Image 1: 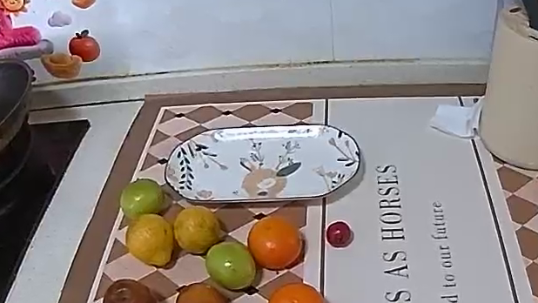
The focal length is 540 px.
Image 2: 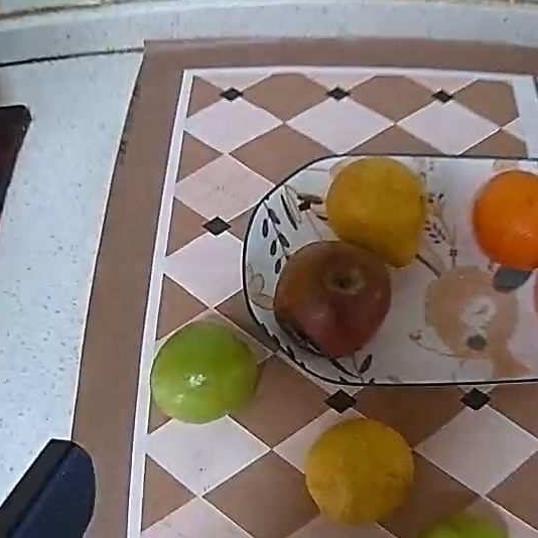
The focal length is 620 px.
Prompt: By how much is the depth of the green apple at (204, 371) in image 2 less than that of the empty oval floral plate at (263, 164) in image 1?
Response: 448 millimetres

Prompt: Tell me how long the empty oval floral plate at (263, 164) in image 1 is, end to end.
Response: 282 millimetres

